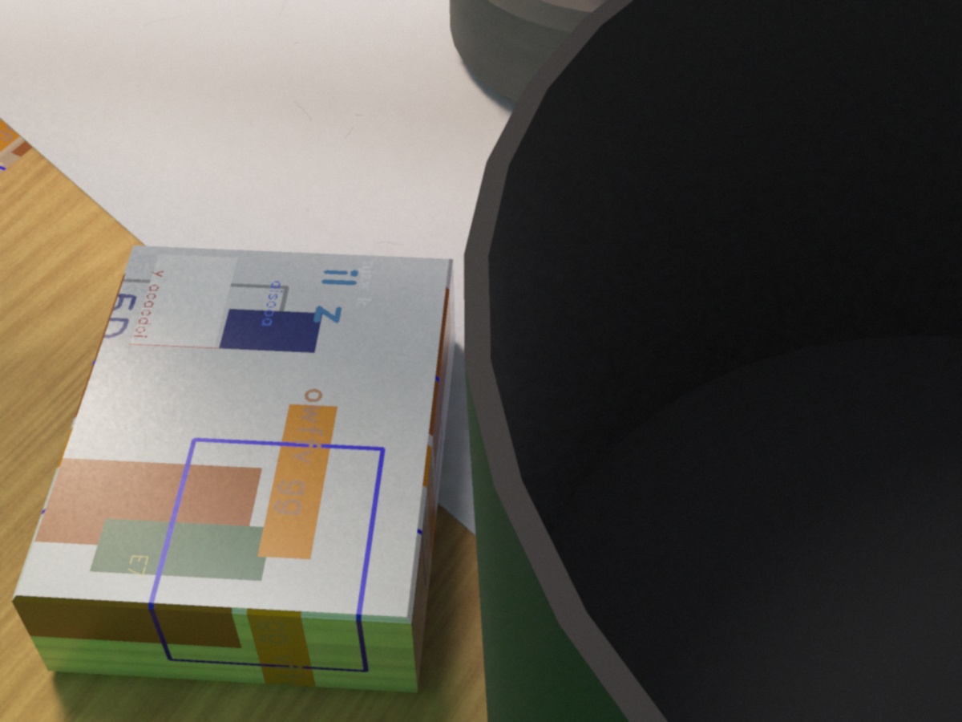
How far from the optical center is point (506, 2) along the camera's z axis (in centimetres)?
34.0

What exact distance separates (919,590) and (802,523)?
0.084ft

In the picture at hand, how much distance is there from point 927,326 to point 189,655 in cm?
17.5

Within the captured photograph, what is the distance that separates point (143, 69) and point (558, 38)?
0.398ft

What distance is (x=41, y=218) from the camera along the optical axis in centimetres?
33.6

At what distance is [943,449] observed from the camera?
28.0 cm

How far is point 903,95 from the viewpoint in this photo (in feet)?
0.822

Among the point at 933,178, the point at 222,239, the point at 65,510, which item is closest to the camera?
the point at 65,510

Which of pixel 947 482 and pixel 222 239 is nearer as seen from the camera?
pixel 947 482

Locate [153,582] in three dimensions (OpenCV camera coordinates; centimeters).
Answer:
(-5.8, 3.9, 23.4)

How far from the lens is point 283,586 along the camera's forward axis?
0.764ft

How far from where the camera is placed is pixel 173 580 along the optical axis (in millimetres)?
234

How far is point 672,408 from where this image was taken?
28.8 centimetres

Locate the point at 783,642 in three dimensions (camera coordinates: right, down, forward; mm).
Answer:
(57, 53, 251)

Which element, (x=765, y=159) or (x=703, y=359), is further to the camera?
(x=703, y=359)

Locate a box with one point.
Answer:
(251, 473)

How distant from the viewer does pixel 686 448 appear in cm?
28.1

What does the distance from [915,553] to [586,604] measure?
0.067 metres
